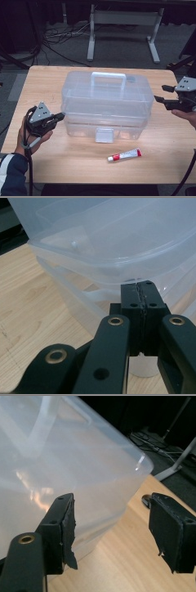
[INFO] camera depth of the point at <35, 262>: 15.4 inches
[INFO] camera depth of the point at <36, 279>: 13.9 inches
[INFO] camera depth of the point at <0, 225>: 60.0 inches
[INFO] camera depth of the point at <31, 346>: 10.0 inches
